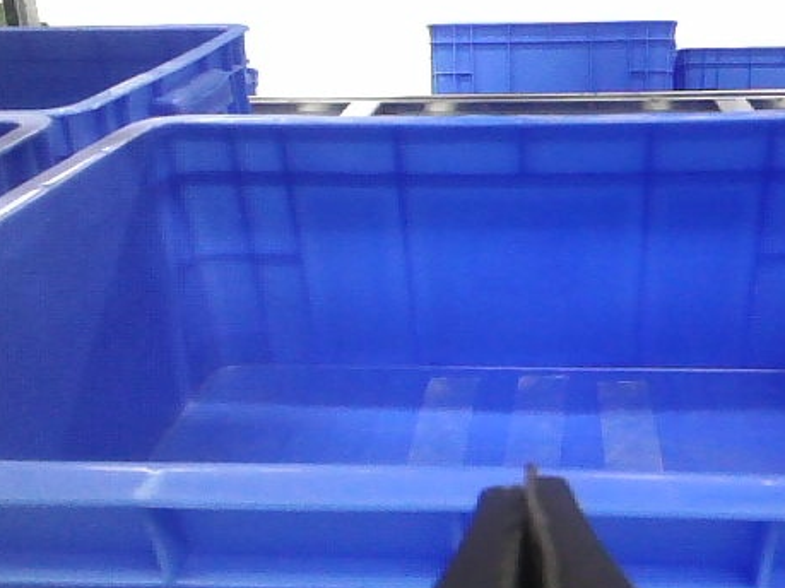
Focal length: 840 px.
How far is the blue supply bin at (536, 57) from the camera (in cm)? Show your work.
Physical size ≈ 41.4 cm
Edges: (432, 59), (675, 55)
Size in the image = √((675 - 432)² + (59 - 55)²) = 243 px
Distance from the camera = focal length × physical size / size in the image = 840 × 41.4 / 243 = 143.1 cm
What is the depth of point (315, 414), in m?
0.492
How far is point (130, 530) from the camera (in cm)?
19.6
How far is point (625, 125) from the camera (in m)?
0.451
